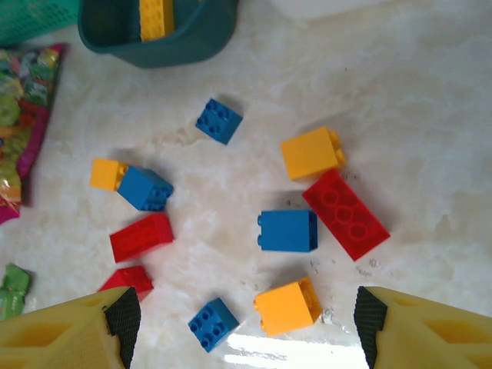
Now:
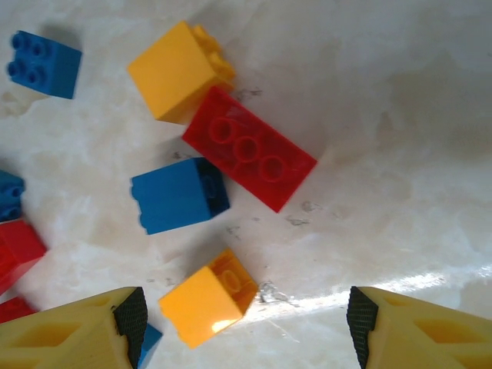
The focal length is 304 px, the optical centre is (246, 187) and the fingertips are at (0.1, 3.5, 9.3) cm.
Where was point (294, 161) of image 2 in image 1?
[373, 230]
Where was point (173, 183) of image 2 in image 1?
[290, 222]
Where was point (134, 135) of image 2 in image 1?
[262, 181]
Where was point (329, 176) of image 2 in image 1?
[395, 247]
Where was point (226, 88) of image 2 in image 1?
[338, 170]
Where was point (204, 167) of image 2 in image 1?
[312, 217]
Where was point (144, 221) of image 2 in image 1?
[260, 240]
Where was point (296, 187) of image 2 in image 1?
[371, 248]
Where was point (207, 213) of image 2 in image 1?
[308, 247]
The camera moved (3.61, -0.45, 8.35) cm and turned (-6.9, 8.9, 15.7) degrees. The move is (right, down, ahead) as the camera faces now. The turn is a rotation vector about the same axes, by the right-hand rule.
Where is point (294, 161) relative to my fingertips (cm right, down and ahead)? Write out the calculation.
Match in image 1: (373, 230)
Lens distortion: small, but the shift is too small to rely on once the turn is undone
Estimated depth ≈ 14.2 cm
Right of the camera = (x - centre x) × depth / focal length = (294 - 246) × 14.2 / 304 = 2.2 cm
Down from the camera = (y - centre y) × depth / focal length = (161 - 187) × 14.2 / 304 = -1.2 cm
From the fingertips = (right, down, depth) - fingertips = (2.2, -1.2, 14.2) - (0.1, 3.5, 9.3) = (2.1, -4.7, 4.9) cm
Would the fingertips close on that exact spot? no
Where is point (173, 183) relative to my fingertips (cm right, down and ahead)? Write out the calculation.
Match in image 1: (290, 222)
Lens distortion: small
With the camera's turn undone = (290, 222) rotated by (6.9, -8.9, -15.7) degrees = (246, 179)
Parallax in x = 246 - 173 = 73 px
Pixels from centre = 246 - 246 = 0 px
Depth = (focal length × move right - pixels from centre × move ahead) / parallax = (304 × 3.61 - 0 × 8.35) / 73 = (1097.44 - 0) / 73 = 1097.44 / 73 = 15.0 cm
Right of the camera = (x - centre x) × depth / focal length = (173 - 246) × 15.0 / 304 = -3.6 cm
Down from the camera = (y - centre y) × depth / focal length = (183 - 187) × 15.0 / 304 = -0.2 cm
From the fingertips = (right, down, depth) - fingertips = (-3.6, -0.2, 15.0) - (0.1, 3.5, 9.3) = (-3.7, -3.7, 5.7) cm
Would the fingertips close on that exact spot? no
